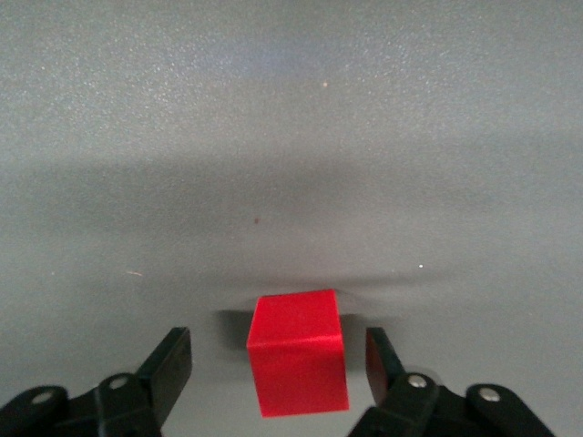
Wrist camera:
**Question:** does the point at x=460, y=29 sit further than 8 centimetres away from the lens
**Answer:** Yes

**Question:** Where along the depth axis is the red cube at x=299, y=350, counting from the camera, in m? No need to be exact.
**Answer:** About 0.13 metres

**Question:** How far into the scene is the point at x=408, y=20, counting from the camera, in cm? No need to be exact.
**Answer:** About 13 centimetres

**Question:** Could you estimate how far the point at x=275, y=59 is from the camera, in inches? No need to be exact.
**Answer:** About 5 inches

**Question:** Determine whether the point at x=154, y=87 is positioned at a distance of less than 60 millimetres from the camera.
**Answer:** No

